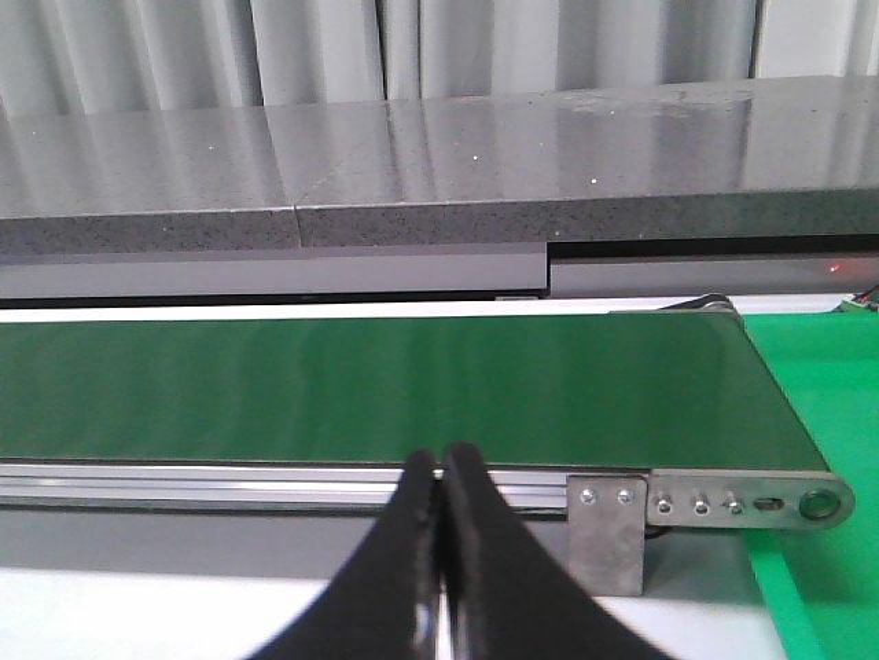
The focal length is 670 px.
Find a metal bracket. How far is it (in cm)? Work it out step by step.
Location: (606, 505)
Edge pixels: (569, 534), (643, 534)
Apparent size = 643 - 569 = 74 px
Physical size ≈ 3.1 cm
Depth = focal length * physical size / apparent size = 670 * 3.1 / 74 = 28.1 cm
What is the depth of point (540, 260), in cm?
59.5
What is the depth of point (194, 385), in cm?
37.7
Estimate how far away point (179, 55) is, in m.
1.17
